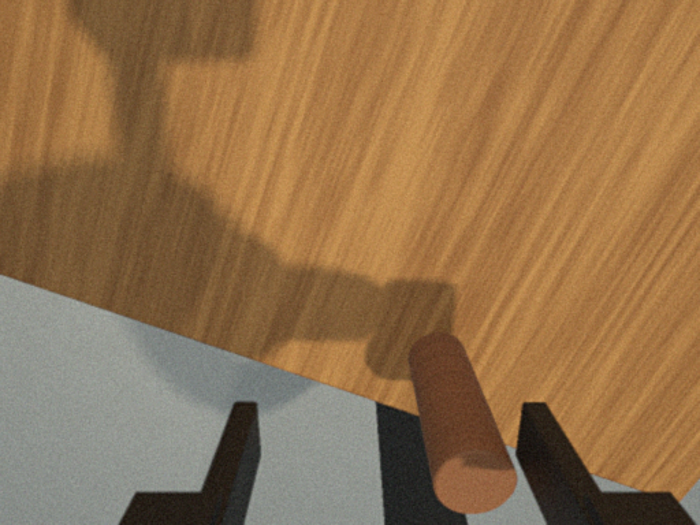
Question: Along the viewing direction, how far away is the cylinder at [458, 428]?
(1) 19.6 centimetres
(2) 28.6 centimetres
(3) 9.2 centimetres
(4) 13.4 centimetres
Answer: 4

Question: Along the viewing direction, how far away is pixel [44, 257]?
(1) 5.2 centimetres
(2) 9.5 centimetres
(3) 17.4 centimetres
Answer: 3

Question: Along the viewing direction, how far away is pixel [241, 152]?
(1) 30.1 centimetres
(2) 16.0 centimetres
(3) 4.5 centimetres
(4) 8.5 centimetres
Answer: 2

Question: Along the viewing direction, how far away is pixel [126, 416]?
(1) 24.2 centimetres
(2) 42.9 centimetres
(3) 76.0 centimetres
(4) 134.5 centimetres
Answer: 4

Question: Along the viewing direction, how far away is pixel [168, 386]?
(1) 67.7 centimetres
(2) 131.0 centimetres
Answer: 2

